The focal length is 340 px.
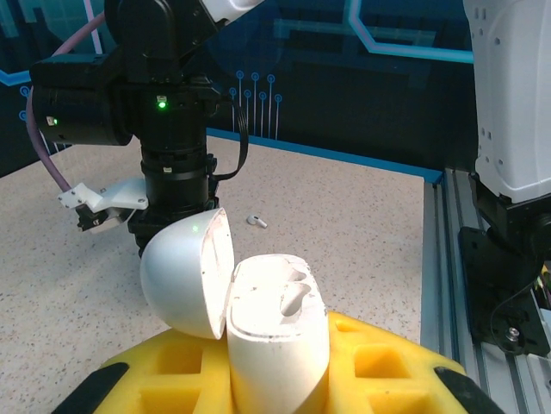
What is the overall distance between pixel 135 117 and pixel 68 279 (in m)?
0.242

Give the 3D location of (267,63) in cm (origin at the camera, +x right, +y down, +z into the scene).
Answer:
(-1.7, -29.9, 69.9)

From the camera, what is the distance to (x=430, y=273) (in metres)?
0.446

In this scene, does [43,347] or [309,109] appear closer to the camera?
[43,347]

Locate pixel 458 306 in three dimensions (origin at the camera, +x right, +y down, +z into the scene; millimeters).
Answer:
(215, 117, 390)

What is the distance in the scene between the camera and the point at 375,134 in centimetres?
69.0

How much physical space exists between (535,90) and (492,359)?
0.253 m

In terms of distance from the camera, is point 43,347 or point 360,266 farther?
point 360,266

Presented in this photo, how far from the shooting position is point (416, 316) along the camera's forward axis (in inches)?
14.53

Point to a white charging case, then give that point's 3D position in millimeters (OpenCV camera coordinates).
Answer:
(277, 331), at (0, 22, 58)

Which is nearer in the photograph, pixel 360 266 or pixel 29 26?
pixel 360 266

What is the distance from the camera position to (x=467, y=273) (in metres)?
0.417

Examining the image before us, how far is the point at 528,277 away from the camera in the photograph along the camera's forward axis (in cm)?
37.2

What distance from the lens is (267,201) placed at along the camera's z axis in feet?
1.813

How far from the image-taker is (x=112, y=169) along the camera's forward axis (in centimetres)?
62.6

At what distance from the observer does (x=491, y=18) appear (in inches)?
9.76

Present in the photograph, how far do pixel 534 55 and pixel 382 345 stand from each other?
0.287m

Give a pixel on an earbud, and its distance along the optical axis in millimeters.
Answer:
(256,221), 495 millimeters

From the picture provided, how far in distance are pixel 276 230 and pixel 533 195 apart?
30.2 cm
